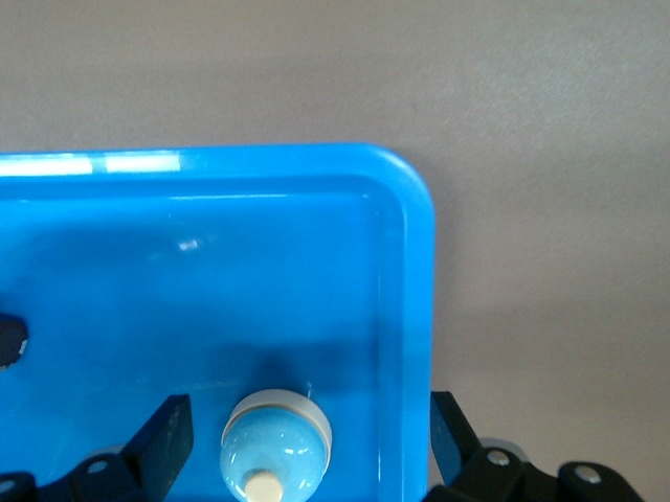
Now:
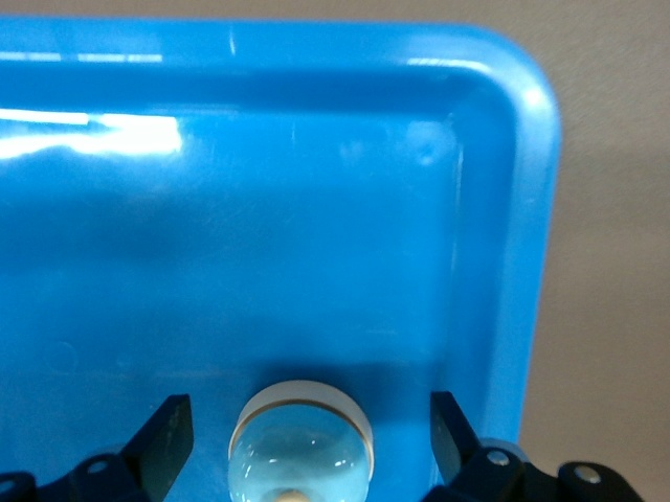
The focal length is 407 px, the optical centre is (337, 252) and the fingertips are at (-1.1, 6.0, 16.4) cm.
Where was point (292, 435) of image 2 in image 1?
[264, 430]
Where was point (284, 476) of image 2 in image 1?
[259, 460]
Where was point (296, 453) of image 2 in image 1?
[267, 443]
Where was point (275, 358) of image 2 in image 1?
[253, 373]
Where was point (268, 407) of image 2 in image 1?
[248, 410]
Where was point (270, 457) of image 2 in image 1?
[249, 447]
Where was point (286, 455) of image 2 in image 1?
[260, 445]
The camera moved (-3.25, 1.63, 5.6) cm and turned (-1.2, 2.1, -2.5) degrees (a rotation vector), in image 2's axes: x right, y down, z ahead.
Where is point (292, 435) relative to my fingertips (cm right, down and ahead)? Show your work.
In image 1: (264, 430)
Lens distortion: small
Without the rotation = (264, 430) rotated by (1.2, -2.1, 2.5) degrees = (242, 418)
Parallax in x = 242 - 292 = -50 px
Pixels from centre = 242 - 337 = -95 px
Depth = (focal length * move right - pixels from centre * move ahead) / parallax = (407 * (-3.25) - (-95) * 5.6) / (-50) = (-1322.75 - (-532)) / (-50) = -790.75 / (-50) = 15.8 cm
Right of the camera = (x - centre x) * depth / focal length = (292 - 337) * 15.8 / 407 = -1.7 cm
Down from the camera = (y - centre y) * depth / focal length = (435 - 252) * 15.8 / 407 = 7.1 cm
From the fingertips = (right, down, depth) - fingertips = (-1.7, 7.1, 15.8) - (-1.1, 6.0, 16.4) = (-0.6, 1.1, -0.6) cm
Would closing now pinch that exact spot? maybe
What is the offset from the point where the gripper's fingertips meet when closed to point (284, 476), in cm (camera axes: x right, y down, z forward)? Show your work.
In image 1: (259, 460)
Lens distortion: small
Without the rotation = (259, 460) rotated by (1.2, -2.1, 2.5) degrees = (235, 447)
Parallax in x = 235 - 284 = -49 px
Pixels from centre = 235 - 337 = -102 px
Depth = (focal length * move right - pixels from centre * move ahead) / parallax = (407 * (-3.25) - (-102) * 5.6) / (-49) = (-1322.75 - (-571.2)) / (-49) = -751.55 / (-49) = 15.3 cm
Right of the camera = (x - centre x) * depth / focal length = (284 - 337) * 15.3 / 407 = -2.0 cm
Down from the camera = (y - centre y) * depth / focal length = (476 - 252) * 15.3 / 407 = 8.4 cm
From the fingertips = (right, down, depth) - fingertips = (-2.0, 8.4, 15.3) - (-1.1, 6.0, 16.4) = (-0.9, 2.4, -1.1) cm
Would closing now pinch that exact spot? no
